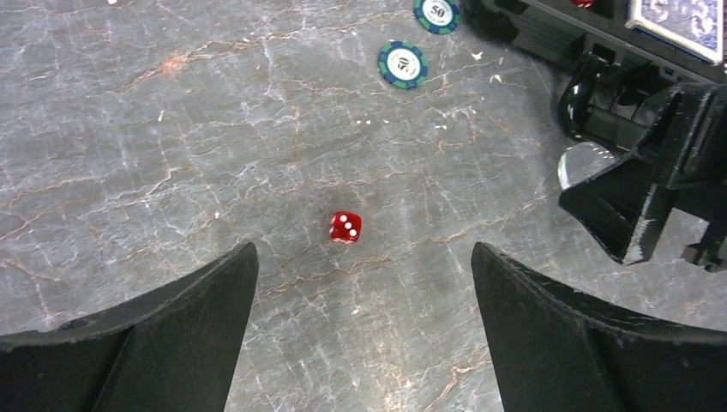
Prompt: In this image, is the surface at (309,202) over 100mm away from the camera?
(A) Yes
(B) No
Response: A

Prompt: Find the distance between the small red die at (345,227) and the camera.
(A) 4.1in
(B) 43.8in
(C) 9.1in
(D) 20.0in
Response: C

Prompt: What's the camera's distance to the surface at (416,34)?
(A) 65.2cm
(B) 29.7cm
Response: B

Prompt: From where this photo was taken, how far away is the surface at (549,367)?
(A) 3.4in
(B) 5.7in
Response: A

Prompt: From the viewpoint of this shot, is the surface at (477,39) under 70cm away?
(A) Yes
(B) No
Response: A

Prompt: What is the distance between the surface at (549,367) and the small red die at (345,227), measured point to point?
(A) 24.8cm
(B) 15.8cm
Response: B

